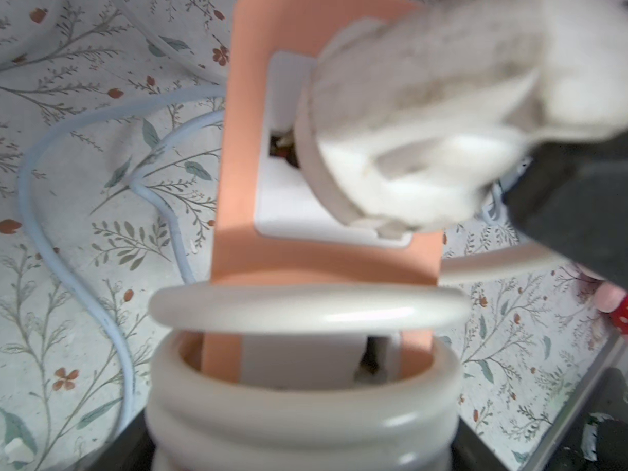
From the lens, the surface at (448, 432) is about 7 cm away.
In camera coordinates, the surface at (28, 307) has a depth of 21 cm.
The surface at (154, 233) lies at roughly 24 cm from the camera.
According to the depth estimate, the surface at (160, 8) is 26 cm from the camera.
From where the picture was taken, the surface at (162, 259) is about 24 cm away.
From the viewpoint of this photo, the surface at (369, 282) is 7 cm away.
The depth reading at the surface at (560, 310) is 43 cm.
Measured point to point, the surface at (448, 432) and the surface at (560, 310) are 45 cm apart.
